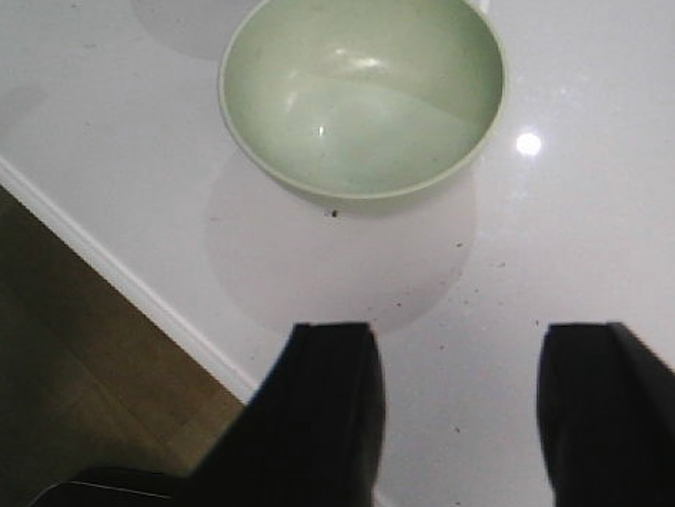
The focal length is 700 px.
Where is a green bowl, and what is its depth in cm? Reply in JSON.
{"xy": [364, 74], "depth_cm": 37.9}
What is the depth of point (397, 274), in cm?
34.3
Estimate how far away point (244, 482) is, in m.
0.078
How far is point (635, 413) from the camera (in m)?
0.090
